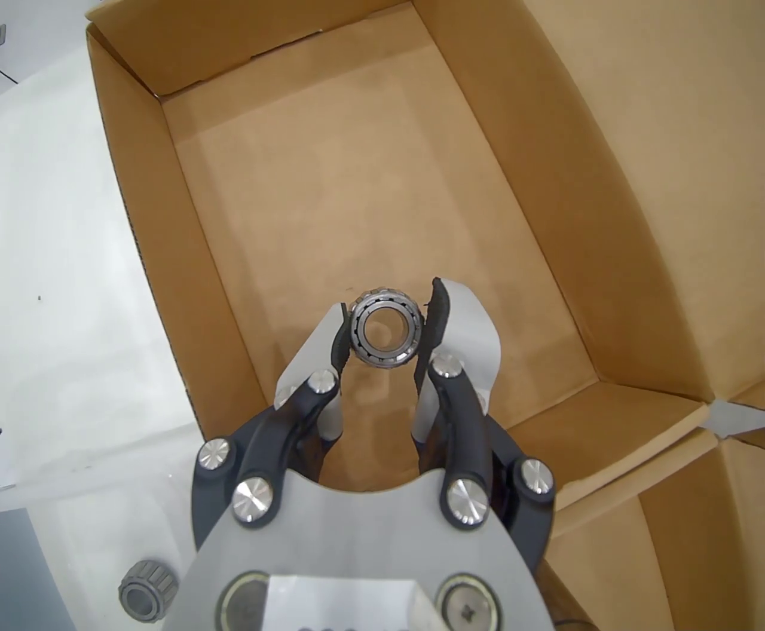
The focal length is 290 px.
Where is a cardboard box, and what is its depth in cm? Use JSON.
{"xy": [301, 156], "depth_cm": 18.9}
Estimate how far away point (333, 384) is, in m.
0.09
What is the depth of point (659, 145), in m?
0.11
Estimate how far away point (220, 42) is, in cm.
17.4
